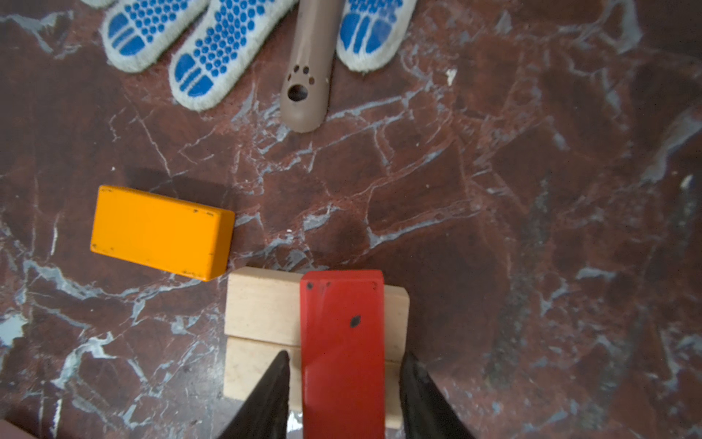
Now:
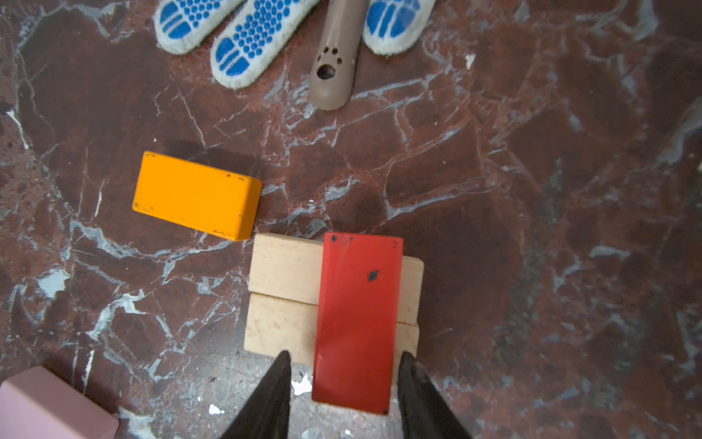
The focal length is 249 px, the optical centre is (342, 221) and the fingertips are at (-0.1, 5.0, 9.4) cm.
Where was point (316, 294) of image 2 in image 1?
[297, 336]
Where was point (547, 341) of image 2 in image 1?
[536, 366]
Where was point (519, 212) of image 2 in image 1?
[505, 236]
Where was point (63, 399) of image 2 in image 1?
out of view
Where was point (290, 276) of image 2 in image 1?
[268, 317]
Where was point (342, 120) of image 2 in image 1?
[318, 143]
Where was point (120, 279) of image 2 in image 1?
[85, 322]
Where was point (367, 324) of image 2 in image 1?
[353, 370]
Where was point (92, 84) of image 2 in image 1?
[36, 107]
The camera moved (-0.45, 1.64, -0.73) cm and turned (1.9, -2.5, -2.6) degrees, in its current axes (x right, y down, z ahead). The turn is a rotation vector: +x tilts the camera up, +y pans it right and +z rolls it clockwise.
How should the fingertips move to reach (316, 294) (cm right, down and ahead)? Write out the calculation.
Match in image 1: (297, 336)
Lens distortion: small
With the camera's turn undone = (297, 336) rotated by (-1.9, 2.5, 2.6) degrees = (302, 343)
Disparity in y = 343 - 294 = 49 px
Pixels from centre = 343 - 221 = 122 px
Depth = (focal length * move down - pixels from centre * move ahead) / disparity = (249 * 1.64 - 122 * (-0.73)) / 49 = (408.36 - (-89.06)) / 49 = 497.42 / 49 = 10.2 cm
Right of the camera: about -1.1 cm
Down from the camera: about 2.8 cm
Offset = (right, down, depth) - fingertips = (-1.1, 2.8, 10.2) - (-0.1, 5.0, 9.4) = (-1.0, -2.2, 0.8) cm
Is that point where the fingertips would close? no
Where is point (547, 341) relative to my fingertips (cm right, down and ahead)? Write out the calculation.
Match in image 1: (536, 366)
Lens distortion: small
With the camera's turn undone = (536, 366) rotated by (-1.9, 2.5, 2.6) degrees = (551, 392)
Disparity in y = 392 - 341 = 51 px
Pixels from centre = 392 - 221 = 171 px
Depth = (focal length * move down - pixels from centre * move ahead) / disparity = (249 * 1.64 - 171 * (-0.73)) / 51 = (408.36 - (-124.83)) / 51 = 533.19 / 51 = 10.5 cm
Right of the camera: about 8.7 cm
Down from the camera: about 4.8 cm
Offset = (right, down, depth) - fingertips = (8.7, 4.8, 10.5) - (-0.1, 5.0, 9.4) = (8.8, -0.2, 1.1) cm
Is that point where the fingertips would close? no
